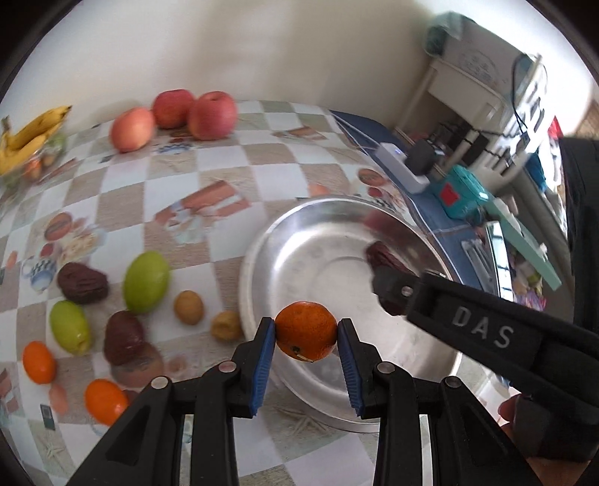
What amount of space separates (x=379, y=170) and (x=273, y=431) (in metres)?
0.369

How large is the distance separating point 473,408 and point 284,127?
43.0 centimetres

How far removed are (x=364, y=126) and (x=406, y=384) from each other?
551 millimetres

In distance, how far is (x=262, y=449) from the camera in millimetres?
128

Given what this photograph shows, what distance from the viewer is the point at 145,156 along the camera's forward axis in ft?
0.763

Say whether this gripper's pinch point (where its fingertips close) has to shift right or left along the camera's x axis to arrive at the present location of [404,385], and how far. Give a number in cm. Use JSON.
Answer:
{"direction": "right", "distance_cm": 3.4}

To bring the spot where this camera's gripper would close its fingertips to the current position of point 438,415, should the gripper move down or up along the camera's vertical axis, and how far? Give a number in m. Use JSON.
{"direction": "down", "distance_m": 0.018}

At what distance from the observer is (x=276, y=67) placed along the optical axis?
1.105 ft

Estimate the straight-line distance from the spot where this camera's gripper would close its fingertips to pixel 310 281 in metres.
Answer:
0.087

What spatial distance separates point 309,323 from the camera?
0.371 ft

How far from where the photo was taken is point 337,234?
0.251 m

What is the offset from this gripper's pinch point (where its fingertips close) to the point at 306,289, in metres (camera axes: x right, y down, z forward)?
(0.003, -0.011, 0.079)

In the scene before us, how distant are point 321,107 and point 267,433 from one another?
0.546 meters

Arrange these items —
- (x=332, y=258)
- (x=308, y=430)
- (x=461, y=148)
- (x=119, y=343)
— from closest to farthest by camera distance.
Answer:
(x=119, y=343)
(x=308, y=430)
(x=332, y=258)
(x=461, y=148)

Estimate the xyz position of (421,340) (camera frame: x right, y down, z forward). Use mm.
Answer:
(126, 82, 213)

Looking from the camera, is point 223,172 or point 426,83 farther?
point 426,83

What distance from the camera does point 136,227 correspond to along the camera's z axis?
186 millimetres

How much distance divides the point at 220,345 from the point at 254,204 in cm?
14.8

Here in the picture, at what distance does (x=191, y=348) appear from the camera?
0.507ft

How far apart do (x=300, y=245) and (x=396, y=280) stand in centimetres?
12.5

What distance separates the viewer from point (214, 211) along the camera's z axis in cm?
21.9

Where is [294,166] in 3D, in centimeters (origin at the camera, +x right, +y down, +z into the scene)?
(-1.2, -12.5, 28.3)

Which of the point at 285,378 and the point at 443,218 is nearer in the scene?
the point at 285,378

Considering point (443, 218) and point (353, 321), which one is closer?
point (353, 321)

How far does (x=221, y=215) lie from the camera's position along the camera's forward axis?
0.220 meters

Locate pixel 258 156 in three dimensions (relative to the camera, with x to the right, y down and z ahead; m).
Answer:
(-0.059, -0.141, 0.277)

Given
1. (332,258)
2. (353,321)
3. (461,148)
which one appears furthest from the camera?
(461,148)
